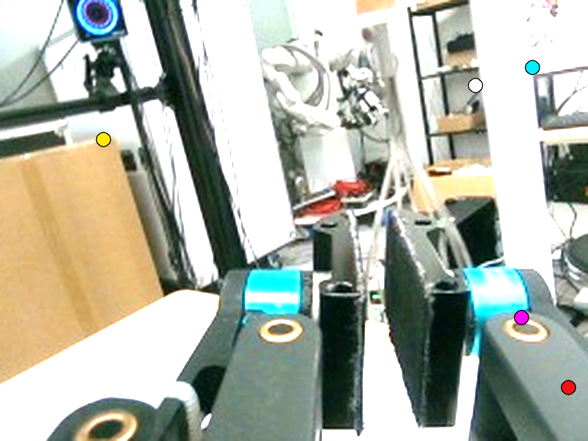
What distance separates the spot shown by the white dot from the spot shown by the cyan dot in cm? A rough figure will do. About 155 centimeters
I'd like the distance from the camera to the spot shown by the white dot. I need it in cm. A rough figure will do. About 307 centimeters
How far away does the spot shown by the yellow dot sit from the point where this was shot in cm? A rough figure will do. About 214 centimeters
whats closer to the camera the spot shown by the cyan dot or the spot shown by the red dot The spot shown by the red dot
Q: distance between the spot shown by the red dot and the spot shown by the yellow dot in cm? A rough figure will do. About 227 centimeters
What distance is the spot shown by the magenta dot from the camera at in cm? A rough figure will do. About 7 centimeters
